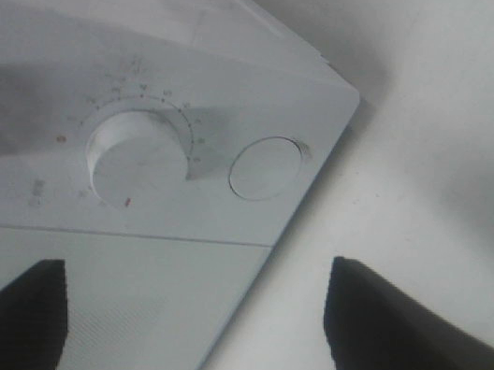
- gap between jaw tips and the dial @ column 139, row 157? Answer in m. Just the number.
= 0.063
